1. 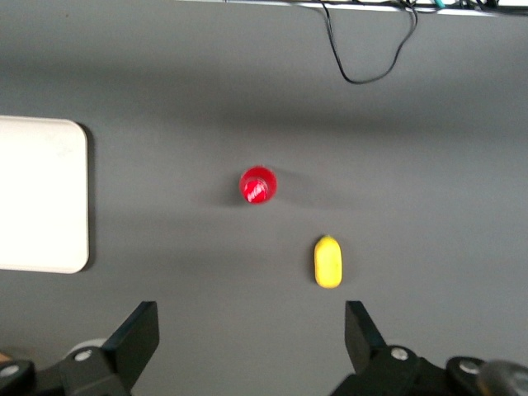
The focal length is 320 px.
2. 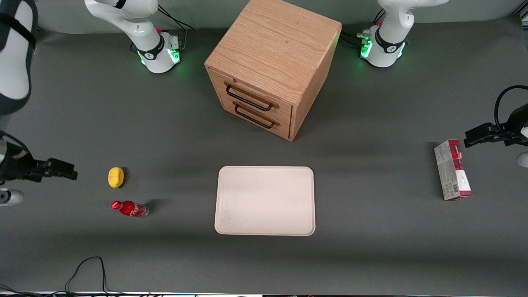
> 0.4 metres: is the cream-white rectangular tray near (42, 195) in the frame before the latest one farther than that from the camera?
yes
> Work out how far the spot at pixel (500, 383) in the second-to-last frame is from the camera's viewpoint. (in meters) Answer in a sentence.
The camera is separated from the spot at pixel (500, 383) in the second-to-last frame by 0.085 metres.
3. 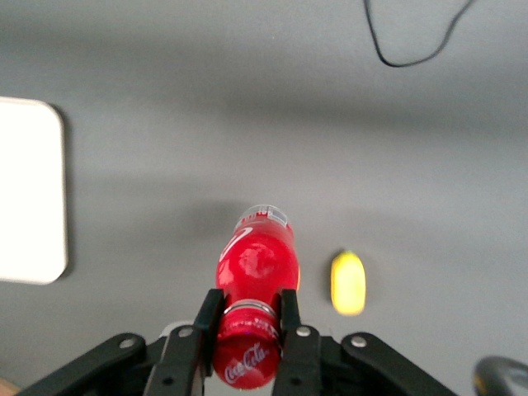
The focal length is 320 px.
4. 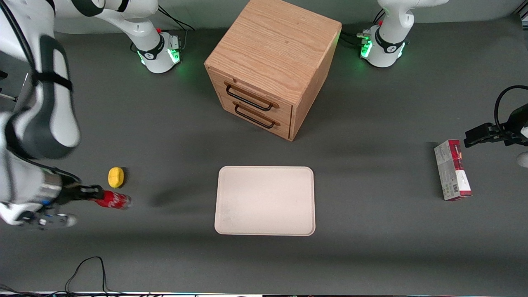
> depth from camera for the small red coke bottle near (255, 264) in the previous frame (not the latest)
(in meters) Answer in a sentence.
The small red coke bottle near (255, 264) in the previous frame (not the latest) has a depth from the camera of 0.163 metres.
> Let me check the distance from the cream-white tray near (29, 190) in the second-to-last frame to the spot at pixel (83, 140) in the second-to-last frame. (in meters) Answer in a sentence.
Measured in 3D, the distance from the cream-white tray near (29, 190) in the second-to-last frame to the spot at pixel (83, 140) in the second-to-last frame is 0.113 metres.
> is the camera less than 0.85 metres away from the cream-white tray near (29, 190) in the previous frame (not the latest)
yes
